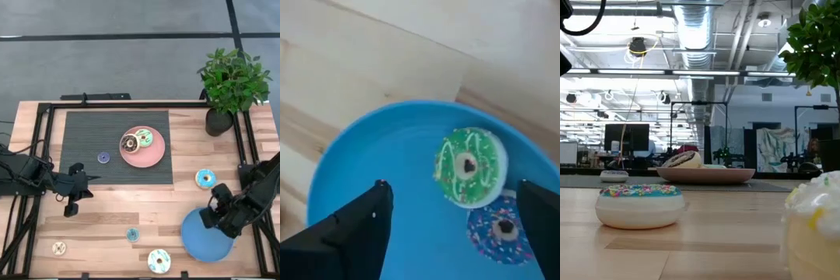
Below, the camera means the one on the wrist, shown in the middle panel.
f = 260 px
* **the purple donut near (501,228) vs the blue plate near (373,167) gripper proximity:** the purple donut
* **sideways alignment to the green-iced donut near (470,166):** right: 14 mm
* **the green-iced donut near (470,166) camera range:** 163 mm
